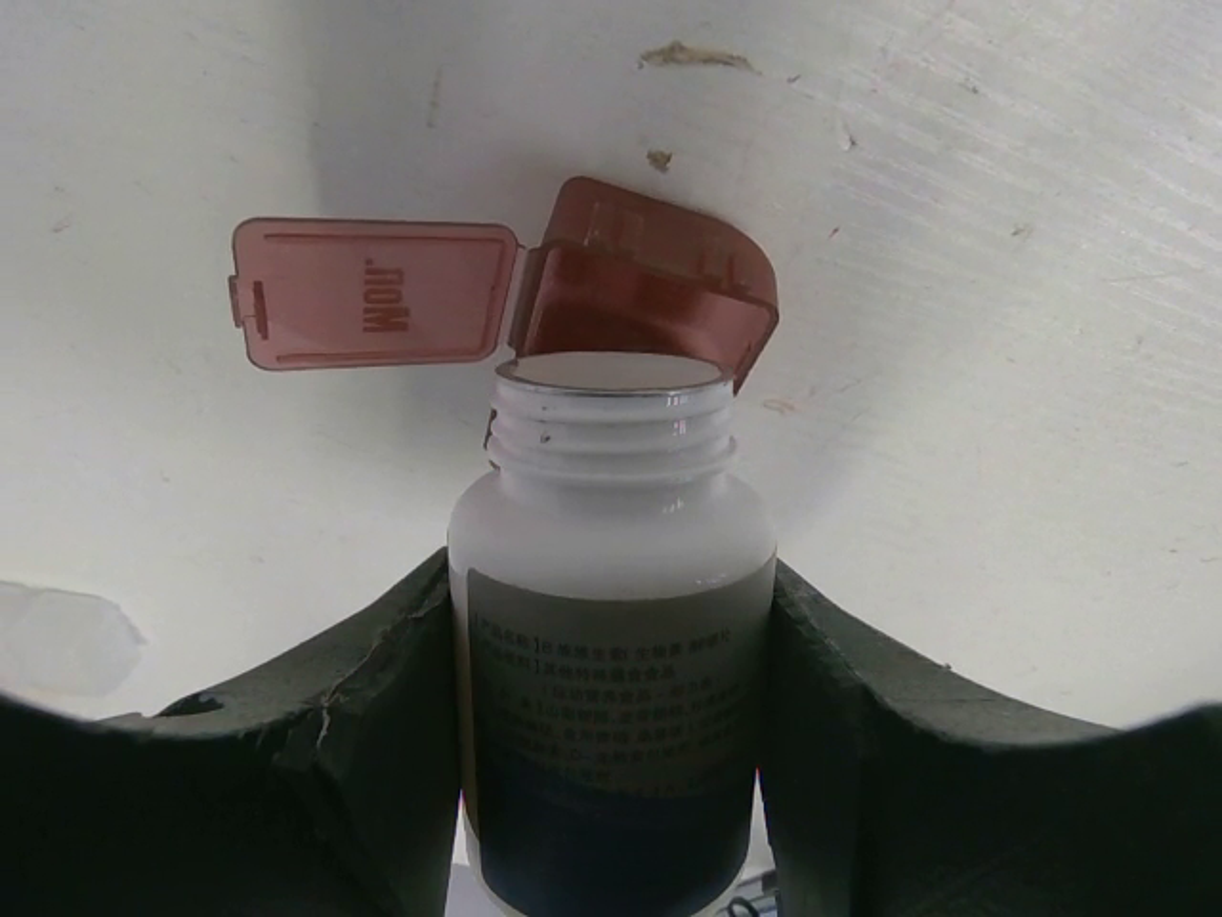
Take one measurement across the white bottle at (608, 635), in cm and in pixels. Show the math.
True span ≈ 4.5 cm
Edges: (457, 635), (764, 635)
Apparent span = 764 - 457 = 307 px
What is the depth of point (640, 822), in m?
0.105
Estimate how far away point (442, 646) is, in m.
0.112
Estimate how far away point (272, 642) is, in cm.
28.9
